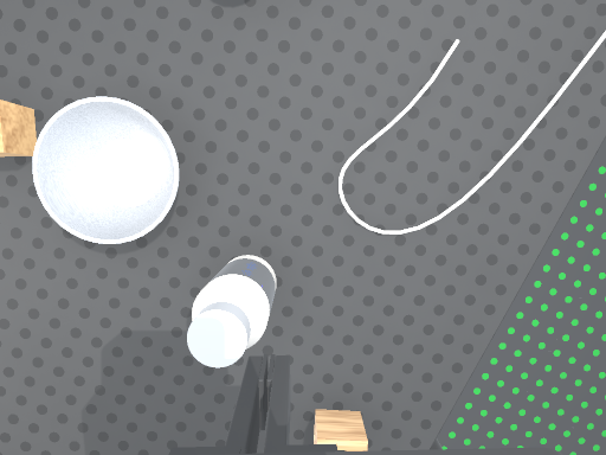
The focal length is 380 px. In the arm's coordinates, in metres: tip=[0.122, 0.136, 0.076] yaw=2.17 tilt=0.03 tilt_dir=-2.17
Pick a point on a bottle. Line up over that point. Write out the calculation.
Bottle: pixel (232, 312)
Going straight down, the gripper lands at: (288, 267)
Gap right in the picture ~ -0.024 m
Gap up in the picture ~ 0.001 m
Picture right, in the arm's axes = (cos(yaw), sin(yaw)) = (cos(2.17), sin(2.17)) = (-0.564, 0.826)
Picture up, in the arm's axes = (-sin(yaw), cos(yaw)) = (-0.826, -0.564)
Move = gap right * picture right + gap up * picture up = -0.024 * (-0.564, 0.826) + 0.001 * (-0.826, -0.564) = (0.013, -0.020) m
Target = tip + move = (0.122, 0.136) + (0.013, -0.020) = (0.135, 0.116) m
Distance to move = sqrt(0.013**2 + (-0.020)**2) = 0.024 m
Already lined up (within 0.02 m)? 0.024 >= 0.02, so no
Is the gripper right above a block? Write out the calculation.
Block: pixel (340, 429)
Going straight down, the gripper lands at: (288, 267)
Gap right in the picture ~ 0.038 m
Gap up in the picture ~ -0.119 m
Picture right, in the arm's axes = (cos(yaw), sin(yaw)) = (cos(2.17), sin(2.17)) = (-0.564, 0.826)
Picture up, in the arm's axes = (-sin(yaw), cos(yaw)) = (-0.826, -0.564)
Move = gap right * picture right + gap up * picture up = 0.038 * (-0.564, 0.826) + (-0.119) * (-0.826, -0.564) = (0.077, 0.099) m
Target = tip + move = (0.122, 0.136) + (0.077, 0.099) = (0.199, 0.235) m
Distance to move = sqrt(0.077**2 + 0.099**2) = 0.125 m
Lined up (within 0.02 m)? 0.125 >= 0.02, so no
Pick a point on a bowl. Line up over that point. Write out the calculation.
Bowl: pixel (105, 170)
Going straight down, the gripper lands at: (288, 267)
Gap right in the picture ~ -0.135 m
Gap up in the picture ~ 0.077 m
Picture right, in the arm's axes = (cos(yaw), sin(yaw)) = (cos(2.17), sin(2.17)) = (-0.564, 0.826)
Picture up, in the arm's axes = (-sin(yaw), cos(yaw)) = (-0.826, -0.564)
Move = gap right * picture right + gap up * picture up = -0.135 * (-0.564, 0.826) + 0.077 * (-0.826, -0.564) = (0.013, -0.155) m
Target = tip + move = (0.122, 0.136) + (0.013, -0.155) = (0.135, -0.019) m
Distance to move = sqrt(0.013**2 + (-0.155)**2) = 0.156 m
Already lined up (within 0.02 m)? 0.156 >= 0.02, so no
